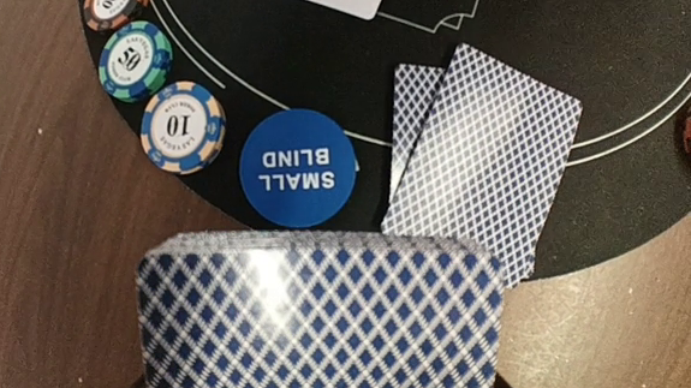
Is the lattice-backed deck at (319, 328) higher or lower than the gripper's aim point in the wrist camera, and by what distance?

up: 3.9 centimeters

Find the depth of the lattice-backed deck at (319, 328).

5.5 centimeters

